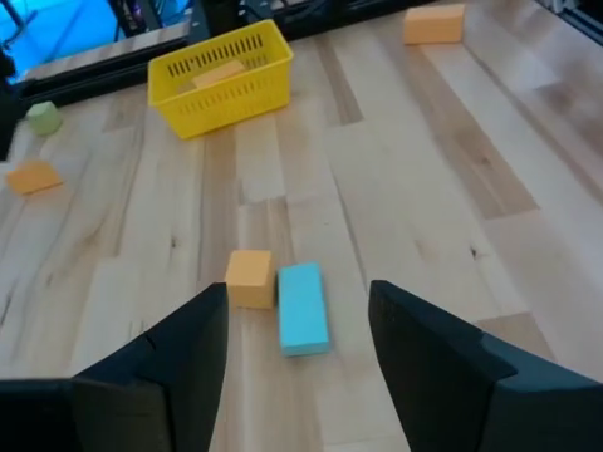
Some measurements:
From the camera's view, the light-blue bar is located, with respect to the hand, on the right.
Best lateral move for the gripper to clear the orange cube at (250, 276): right.
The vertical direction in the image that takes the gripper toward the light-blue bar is down.
